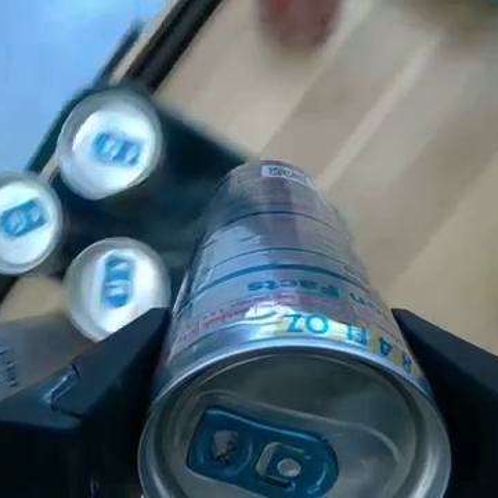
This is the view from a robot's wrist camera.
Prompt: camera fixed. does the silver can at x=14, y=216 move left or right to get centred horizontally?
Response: right

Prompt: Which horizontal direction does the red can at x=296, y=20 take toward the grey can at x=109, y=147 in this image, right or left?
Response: left

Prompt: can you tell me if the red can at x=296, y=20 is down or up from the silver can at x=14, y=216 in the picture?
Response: up

